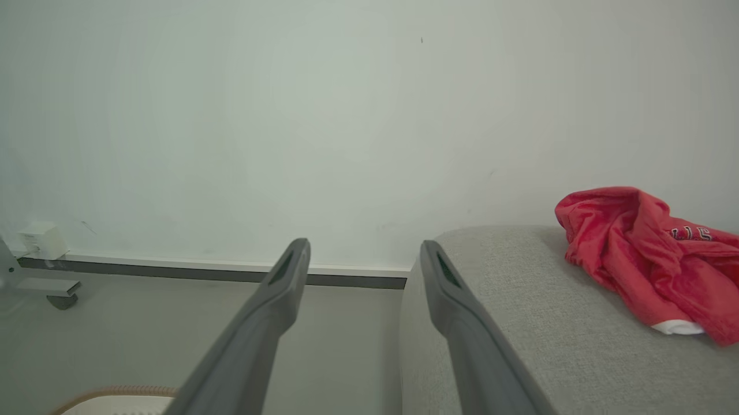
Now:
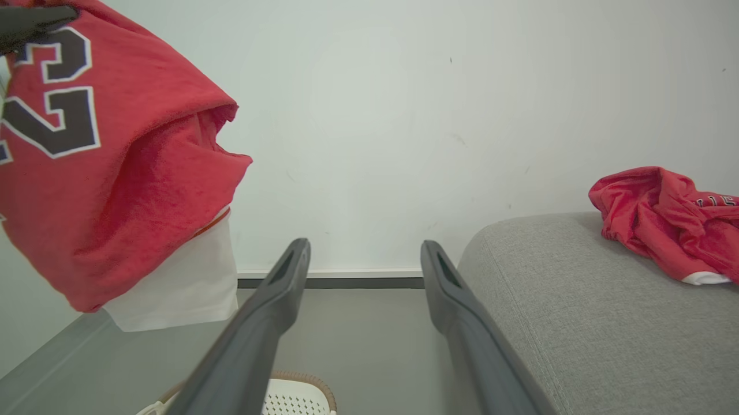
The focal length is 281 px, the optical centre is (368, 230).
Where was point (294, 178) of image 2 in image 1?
[235, 159]
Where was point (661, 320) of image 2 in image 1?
[627, 378]
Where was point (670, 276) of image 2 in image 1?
[637, 319]
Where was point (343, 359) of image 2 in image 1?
[279, 367]
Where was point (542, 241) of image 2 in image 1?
[500, 260]
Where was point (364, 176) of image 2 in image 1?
[317, 163]
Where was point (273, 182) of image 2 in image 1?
[210, 161]
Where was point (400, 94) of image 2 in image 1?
[362, 73]
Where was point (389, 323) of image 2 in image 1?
[336, 325]
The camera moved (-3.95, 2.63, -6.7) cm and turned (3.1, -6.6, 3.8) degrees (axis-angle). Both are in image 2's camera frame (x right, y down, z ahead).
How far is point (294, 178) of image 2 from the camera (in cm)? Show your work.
In image 1: (235, 159)
Lens distortion: small
Without the rotation = (235, 159) rotated by (-3.1, 6.6, -3.8) degrees = (270, 185)
Parallax in x = 270 - 294 = -24 px
Pixels from centre = 270 - 368 = -98 px
Depth = (focal length * move right - pixels from centre * move ahead) / parallax = (281 * (-3.95) - (-98) * (-6.7)) / (-24) = (-1109.95 - 656.6) / (-24) = -1766.55 / (-24) = 73.6 cm
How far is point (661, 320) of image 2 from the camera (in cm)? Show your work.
In image 1: (627, 378)
Lens distortion: too large to triangulate
Depth by eye: about 23.4 cm
